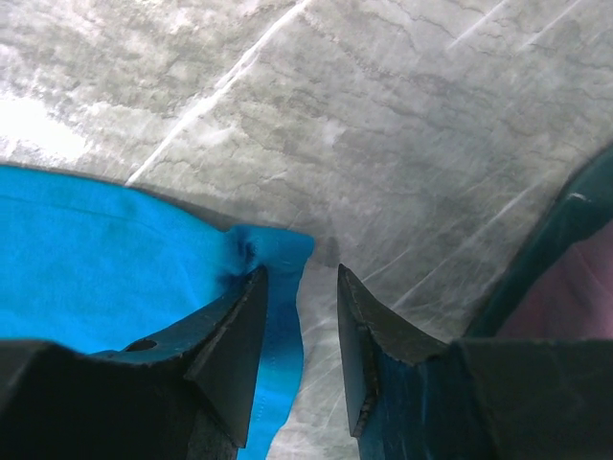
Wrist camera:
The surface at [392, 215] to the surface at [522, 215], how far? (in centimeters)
The surface at [392, 215] and the surface at [522, 215] are 5.9 cm apart.
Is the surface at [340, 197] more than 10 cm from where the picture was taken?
Yes
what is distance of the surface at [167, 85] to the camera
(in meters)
Looking through the camera, the surface at [167, 85] is about 0.115 m away.
